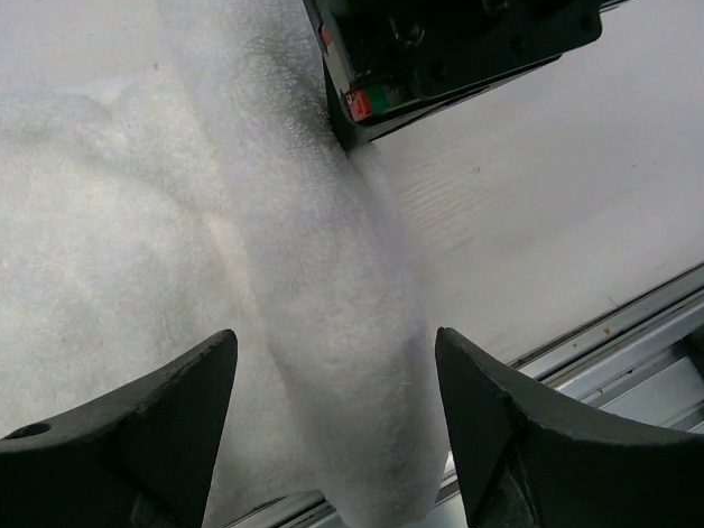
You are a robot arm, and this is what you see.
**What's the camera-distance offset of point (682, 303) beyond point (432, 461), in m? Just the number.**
0.064

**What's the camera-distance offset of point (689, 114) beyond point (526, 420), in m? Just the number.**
0.169

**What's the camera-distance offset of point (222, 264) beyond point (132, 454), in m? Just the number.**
0.111

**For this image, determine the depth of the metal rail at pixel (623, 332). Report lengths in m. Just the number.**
0.218

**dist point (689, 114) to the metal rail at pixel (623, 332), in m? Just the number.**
0.136

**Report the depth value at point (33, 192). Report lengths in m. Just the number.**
0.201

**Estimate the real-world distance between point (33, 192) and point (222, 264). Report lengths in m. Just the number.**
0.096

